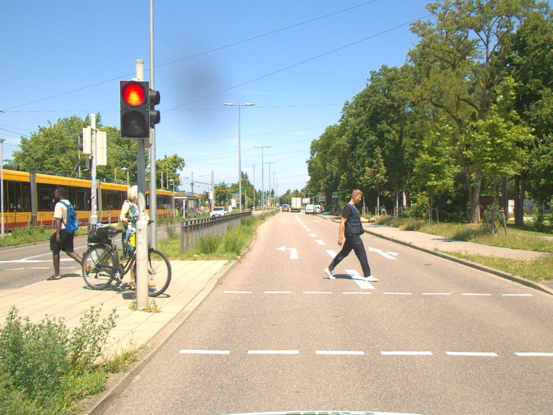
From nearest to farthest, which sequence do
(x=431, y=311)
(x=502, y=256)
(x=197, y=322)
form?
1. (x=197, y=322)
2. (x=431, y=311)
3. (x=502, y=256)

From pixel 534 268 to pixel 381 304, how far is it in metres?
4.67

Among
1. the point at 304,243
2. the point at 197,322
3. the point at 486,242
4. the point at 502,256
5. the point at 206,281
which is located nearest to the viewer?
the point at 197,322

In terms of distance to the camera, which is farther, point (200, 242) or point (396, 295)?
point (200, 242)

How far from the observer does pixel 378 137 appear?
59168mm

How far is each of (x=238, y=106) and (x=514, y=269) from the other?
32020mm

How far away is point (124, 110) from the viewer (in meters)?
7.55

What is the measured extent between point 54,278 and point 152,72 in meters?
6.41

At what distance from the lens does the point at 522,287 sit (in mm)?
10431

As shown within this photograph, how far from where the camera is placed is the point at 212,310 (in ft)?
26.8

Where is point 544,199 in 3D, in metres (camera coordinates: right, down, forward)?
(15.26, -0.42, 31.12)

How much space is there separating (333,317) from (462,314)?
6.31 ft

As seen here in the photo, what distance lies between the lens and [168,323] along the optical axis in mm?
7029

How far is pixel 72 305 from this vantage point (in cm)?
801

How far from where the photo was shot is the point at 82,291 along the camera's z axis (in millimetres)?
9352

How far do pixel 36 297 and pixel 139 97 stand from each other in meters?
3.64

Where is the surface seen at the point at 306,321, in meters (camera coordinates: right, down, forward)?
(0.40, 1.45, 7.47)

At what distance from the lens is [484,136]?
67.8 ft

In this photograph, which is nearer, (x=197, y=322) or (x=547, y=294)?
(x=197, y=322)

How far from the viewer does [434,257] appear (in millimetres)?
16580

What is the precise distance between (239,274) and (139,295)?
4.64m

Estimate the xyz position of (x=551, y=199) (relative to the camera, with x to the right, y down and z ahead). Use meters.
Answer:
(13.69, -0.40, 27.22)

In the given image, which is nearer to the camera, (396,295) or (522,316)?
(522,316)
